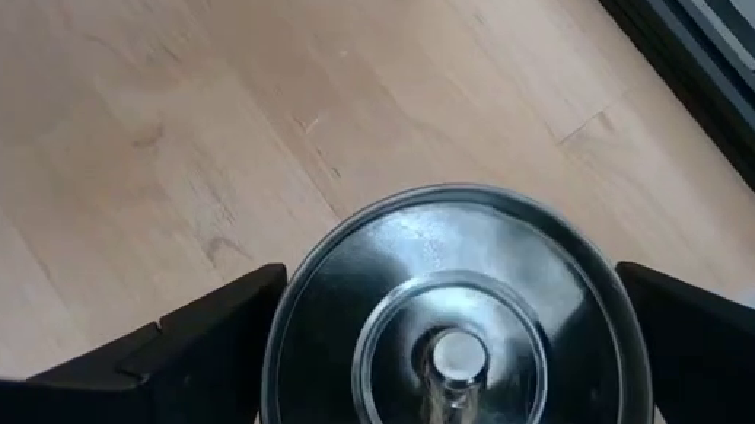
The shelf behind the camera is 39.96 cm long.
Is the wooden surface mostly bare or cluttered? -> Mostly bare.
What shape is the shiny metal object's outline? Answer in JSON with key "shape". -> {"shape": "round"}
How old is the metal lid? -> Can't tell from the photo.
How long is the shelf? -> 39.96 cm
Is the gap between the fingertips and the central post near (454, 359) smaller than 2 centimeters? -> No.
